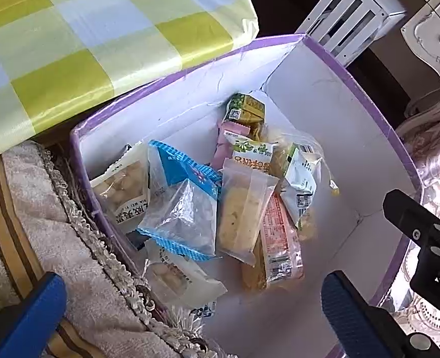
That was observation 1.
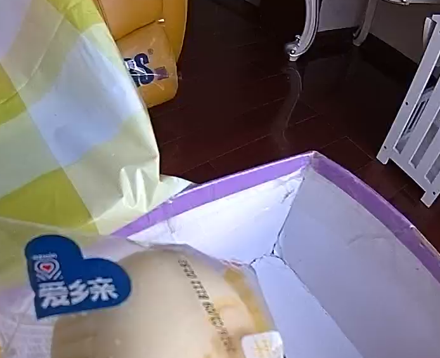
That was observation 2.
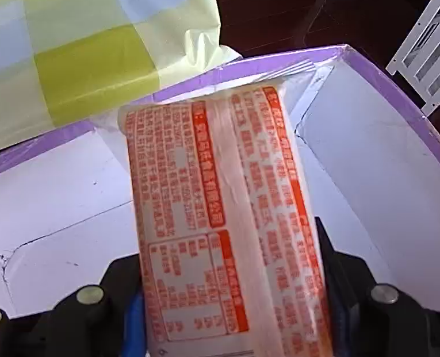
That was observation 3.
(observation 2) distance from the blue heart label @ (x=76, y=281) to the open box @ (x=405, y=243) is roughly 202 millimeters
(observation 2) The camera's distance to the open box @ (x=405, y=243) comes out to 216 millimeters.
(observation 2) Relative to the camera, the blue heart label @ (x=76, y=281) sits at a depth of 74 millimeters.
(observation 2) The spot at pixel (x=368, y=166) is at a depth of 1131 millimeters.
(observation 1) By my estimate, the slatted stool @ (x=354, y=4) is 903 millimeters from the camera.
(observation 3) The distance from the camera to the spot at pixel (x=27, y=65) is 154 millimeters.
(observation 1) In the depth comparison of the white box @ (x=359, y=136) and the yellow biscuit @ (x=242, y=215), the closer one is the yellow biscuit.
